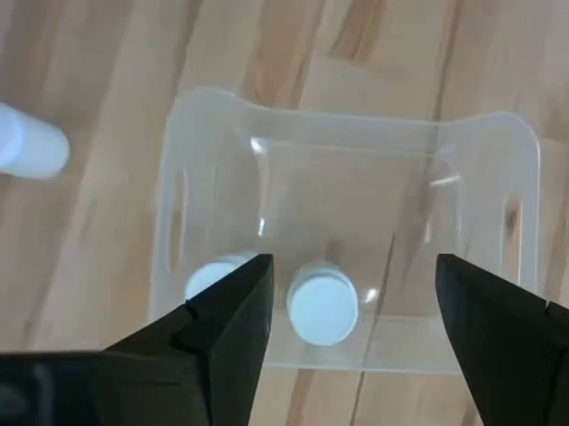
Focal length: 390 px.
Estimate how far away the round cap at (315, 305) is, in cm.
20.3
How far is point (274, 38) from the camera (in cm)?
28.6
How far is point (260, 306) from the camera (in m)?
0.087
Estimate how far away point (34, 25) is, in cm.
27.4
